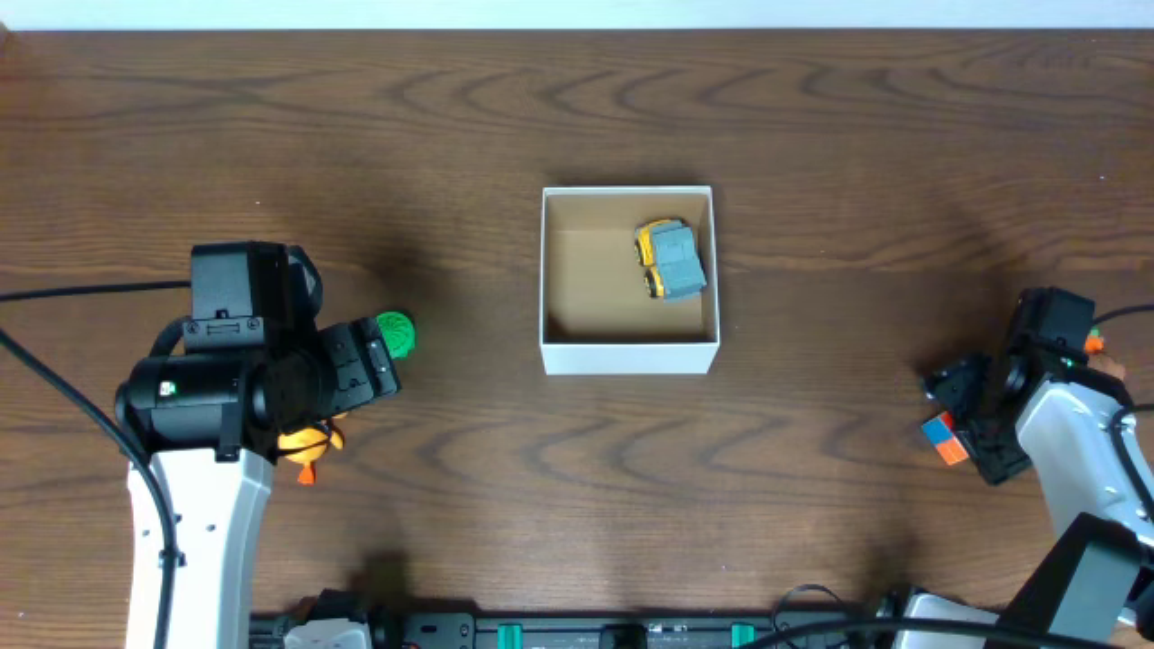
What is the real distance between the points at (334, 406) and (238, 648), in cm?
22.6
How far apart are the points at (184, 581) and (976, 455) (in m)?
0.690
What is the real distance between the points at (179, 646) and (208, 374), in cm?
14.2
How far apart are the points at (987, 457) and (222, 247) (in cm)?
68.8
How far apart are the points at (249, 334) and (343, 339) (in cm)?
12.4
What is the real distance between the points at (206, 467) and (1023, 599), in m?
0.461
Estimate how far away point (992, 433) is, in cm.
73.0
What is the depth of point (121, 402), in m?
0.464
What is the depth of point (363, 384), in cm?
63.2
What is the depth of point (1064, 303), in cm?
68.0
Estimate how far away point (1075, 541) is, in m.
0.440
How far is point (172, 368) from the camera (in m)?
0.462
